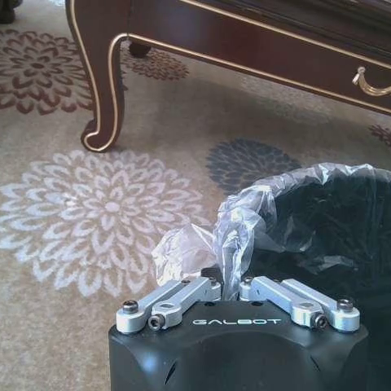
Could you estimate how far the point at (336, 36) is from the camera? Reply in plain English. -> The photo places the point at (336, 36) at a depth of 61.6 cm.
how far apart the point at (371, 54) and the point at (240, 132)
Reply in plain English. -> The estimated distance from the point at (240, 132) to the point at (371, 54) is 49.8 cm.
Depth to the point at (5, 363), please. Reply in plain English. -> The point at (5, 363) appears at a camera distance of 45.1 cm.
